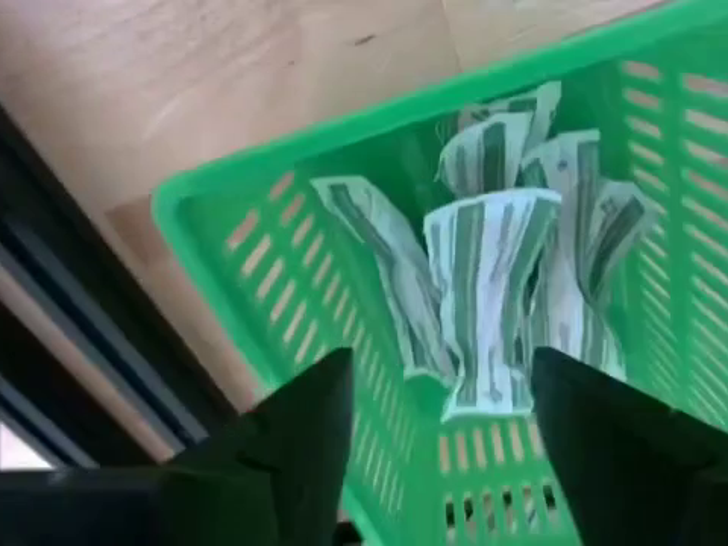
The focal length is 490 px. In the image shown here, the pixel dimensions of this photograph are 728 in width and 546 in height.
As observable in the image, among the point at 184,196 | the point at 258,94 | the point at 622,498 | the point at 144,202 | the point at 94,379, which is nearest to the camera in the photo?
the point at 622,498

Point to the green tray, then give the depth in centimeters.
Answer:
[285,260], 12.7 centimeters

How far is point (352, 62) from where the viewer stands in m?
0.13

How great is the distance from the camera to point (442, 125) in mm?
129

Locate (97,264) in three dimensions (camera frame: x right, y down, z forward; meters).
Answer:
(-0.083, -0.003, 0.158)

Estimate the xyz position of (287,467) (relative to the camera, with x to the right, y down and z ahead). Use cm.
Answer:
(-1.0, 2.5, 6.4)

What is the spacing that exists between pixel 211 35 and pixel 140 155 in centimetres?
4.2

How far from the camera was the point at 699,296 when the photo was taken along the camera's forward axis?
11.4 cm

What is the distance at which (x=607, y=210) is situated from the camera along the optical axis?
12.8 cm

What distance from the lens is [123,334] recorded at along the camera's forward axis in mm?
160

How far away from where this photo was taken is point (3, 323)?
0.17 meters

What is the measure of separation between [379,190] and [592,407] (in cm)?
8.5

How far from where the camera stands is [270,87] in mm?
132

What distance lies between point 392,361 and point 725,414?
100 mm

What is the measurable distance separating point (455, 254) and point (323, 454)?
0.07 m

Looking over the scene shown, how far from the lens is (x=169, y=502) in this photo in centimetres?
3.8

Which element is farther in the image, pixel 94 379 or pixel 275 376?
pixel 94 379

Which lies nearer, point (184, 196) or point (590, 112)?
point (184, 196)
